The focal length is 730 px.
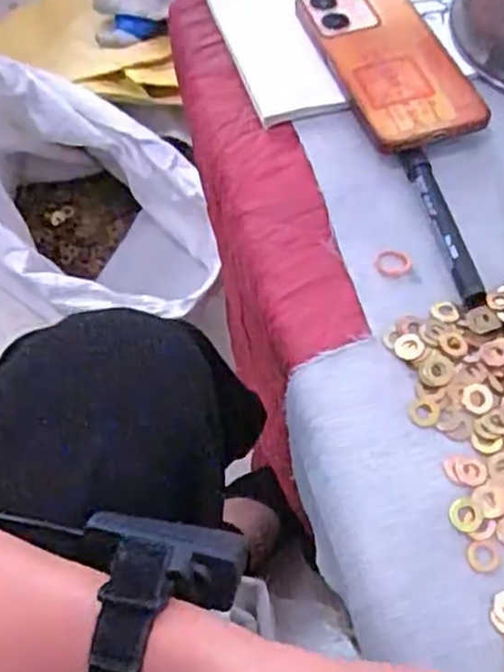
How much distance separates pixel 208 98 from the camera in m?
0.506

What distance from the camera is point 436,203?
0.443 meters

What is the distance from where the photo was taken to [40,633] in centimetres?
28.1

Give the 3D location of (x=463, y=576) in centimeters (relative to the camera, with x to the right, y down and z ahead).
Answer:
(10.1, 11.5, 33.5)

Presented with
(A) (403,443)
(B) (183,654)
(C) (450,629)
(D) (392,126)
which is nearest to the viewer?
(B) (183,654)

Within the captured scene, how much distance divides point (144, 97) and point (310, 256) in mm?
504

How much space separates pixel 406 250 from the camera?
43.3cm

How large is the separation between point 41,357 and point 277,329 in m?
0.130

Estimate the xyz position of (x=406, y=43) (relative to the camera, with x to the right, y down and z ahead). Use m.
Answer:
(0.101, -0.188, 0.487)

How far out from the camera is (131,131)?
2.334ft

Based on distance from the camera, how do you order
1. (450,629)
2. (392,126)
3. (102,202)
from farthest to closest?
(102,202) → (392,126) → (450,629)

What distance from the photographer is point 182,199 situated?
0.731 m

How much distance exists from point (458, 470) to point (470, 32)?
0.303 m

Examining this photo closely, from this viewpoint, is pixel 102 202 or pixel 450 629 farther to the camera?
pixel 102 202

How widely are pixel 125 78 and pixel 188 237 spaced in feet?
0.693

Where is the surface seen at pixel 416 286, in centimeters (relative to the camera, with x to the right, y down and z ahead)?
(9.6, -2.8, 42.3)

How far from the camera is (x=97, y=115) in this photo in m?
0.710

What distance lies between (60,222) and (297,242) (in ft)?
1.994

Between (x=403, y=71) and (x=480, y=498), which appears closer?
(x=480, y=498)

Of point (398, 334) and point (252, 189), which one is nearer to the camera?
point (398, 334)

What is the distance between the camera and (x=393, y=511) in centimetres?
34.8

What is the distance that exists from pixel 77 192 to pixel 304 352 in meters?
0.634

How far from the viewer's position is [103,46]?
0.916 m
